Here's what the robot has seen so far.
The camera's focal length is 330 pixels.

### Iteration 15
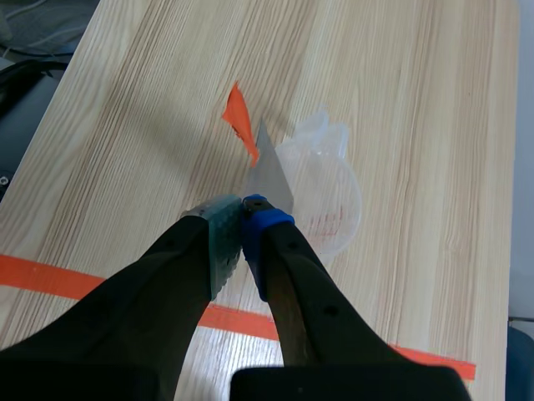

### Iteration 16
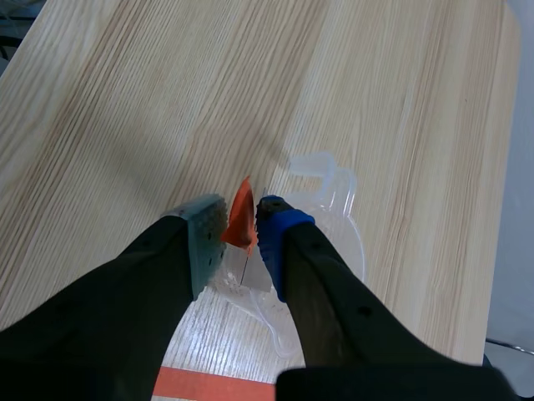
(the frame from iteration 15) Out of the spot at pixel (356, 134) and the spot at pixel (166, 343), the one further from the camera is the spot at pixel (356, 134).
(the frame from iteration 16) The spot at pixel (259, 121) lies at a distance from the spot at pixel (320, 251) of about 9 inches.
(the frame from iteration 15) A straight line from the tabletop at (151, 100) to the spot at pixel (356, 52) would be 10 inches long.
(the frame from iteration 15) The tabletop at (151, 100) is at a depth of 12 inches.
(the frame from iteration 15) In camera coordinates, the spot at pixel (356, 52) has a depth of 16 inches.
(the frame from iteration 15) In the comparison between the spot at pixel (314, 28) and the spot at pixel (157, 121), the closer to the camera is the spot at pixel (157, 121).
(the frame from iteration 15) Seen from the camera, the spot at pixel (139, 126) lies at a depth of 11 inches.
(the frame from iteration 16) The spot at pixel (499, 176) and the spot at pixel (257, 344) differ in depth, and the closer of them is the spot at pixel (257, 344).
